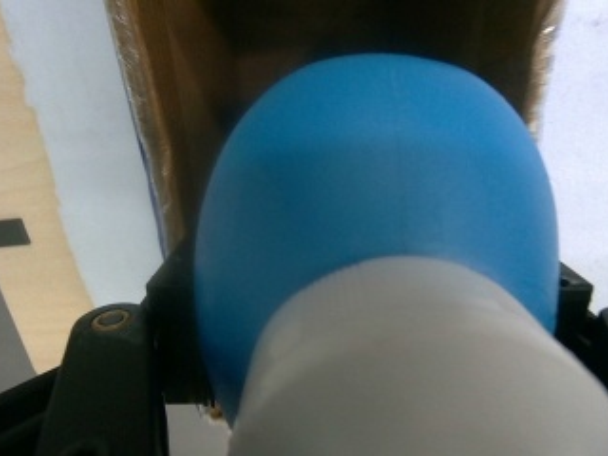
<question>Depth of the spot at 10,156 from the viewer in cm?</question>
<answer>28.7 cm</answer>
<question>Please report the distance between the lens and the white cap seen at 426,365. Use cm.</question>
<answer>5.4 cm</answer>
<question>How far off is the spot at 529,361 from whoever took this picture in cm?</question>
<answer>5.5 cm</answer>
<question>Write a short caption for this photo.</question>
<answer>Gripper holding a blue bottle over a cardboard box</answer>
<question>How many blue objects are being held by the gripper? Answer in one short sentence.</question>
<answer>The gripper is holding one blue object.</answer>
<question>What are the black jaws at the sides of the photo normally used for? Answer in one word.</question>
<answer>Gripping</answer>
